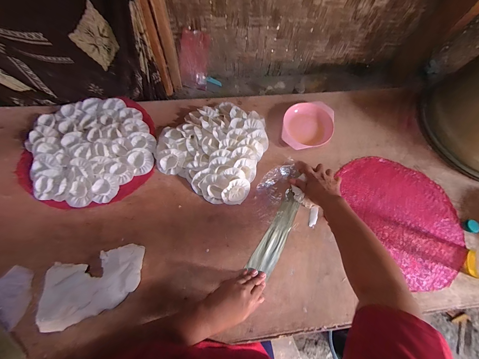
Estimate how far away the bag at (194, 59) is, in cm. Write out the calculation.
Endpoints: (195, 29), (190, 87)
True size ≈ 19.4 cm
Size in the image = √((195 - 190)² + (87 - 29)²) = 58 px
Focal length ≈ 220 px
Distance from the camera = focal length · true size / size in the image = 220 · 19.4 / 58 = 73.6 cm
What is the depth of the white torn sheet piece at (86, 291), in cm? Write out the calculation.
Endpoints: (40, 331), (144, 248)
True size ≈ 26.9 cm
Size in the image = √((144 - 40)² + (331 - 248)²) = 133 px
Distance from the camera = focal length · true size / size in the image = 220 · 26.9 / 133 = 44.5 cm
